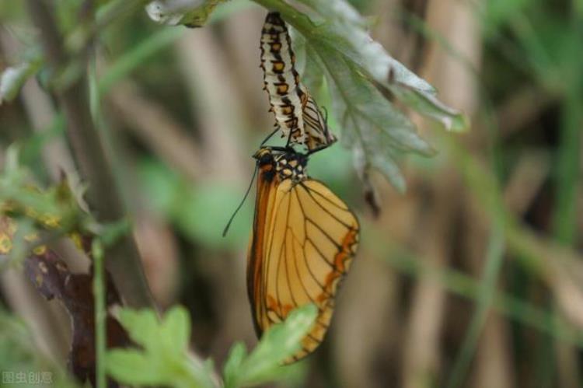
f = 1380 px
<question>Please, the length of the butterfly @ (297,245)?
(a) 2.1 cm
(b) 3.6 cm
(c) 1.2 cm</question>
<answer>b</answer>
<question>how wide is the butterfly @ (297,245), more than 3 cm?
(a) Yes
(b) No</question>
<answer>b</answer>
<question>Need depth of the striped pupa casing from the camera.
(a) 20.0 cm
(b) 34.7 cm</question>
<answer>a</answer>
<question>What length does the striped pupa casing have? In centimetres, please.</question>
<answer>2.0 cm</answer>
